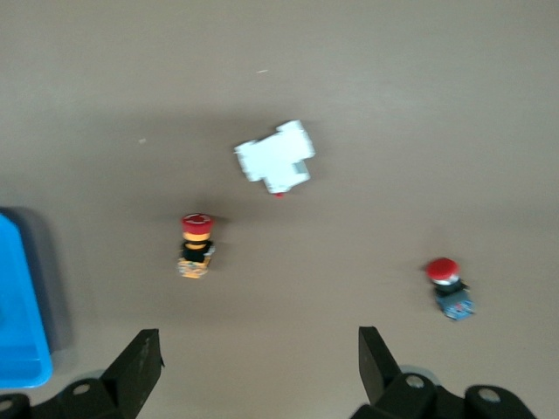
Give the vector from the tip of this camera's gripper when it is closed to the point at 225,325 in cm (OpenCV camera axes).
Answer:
(-6.8, 10.3, 31.5)

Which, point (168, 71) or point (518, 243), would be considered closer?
point (168, 71)

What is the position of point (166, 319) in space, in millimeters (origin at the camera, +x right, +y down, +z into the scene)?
(-163, 154, 478)

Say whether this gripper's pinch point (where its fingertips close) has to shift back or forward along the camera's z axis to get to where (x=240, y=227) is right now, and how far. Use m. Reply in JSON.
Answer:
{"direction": "forward", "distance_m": 0.275}

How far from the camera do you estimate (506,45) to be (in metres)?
0.373

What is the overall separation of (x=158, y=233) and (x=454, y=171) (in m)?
0.383

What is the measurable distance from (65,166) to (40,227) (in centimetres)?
9.4

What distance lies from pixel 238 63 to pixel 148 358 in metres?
0.337

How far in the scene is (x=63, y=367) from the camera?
504mm

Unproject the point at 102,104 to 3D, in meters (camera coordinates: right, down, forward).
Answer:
(-0.213, -0.127, 0.399)

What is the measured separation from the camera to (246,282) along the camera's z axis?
0.460 m

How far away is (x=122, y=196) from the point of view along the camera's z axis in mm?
430

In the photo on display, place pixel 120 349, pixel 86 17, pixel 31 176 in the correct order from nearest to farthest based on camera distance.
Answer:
pixel 86 17, pixel 31 176, pixel 120 349

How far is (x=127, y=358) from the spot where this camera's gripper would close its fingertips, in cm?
6.2

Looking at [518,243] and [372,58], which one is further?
[518,243]

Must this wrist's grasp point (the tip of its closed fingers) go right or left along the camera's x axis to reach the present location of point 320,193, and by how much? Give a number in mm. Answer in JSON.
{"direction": "right", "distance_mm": 60}

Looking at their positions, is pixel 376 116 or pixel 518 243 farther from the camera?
pixel 518 243

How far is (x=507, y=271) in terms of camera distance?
1.467ft

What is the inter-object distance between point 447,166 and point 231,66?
0.930ft

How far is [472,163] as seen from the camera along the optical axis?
41.0 cm

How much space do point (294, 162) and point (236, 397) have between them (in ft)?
1.232

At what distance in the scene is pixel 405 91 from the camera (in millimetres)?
389

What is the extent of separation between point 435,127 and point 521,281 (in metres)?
0.246

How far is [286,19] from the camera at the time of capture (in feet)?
1.213

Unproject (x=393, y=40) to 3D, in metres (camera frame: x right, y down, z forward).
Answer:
(0.125, -0.190, 0.374)

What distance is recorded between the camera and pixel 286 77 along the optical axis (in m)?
0.387

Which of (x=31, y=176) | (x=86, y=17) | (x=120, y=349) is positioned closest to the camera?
(x=86, y=17)
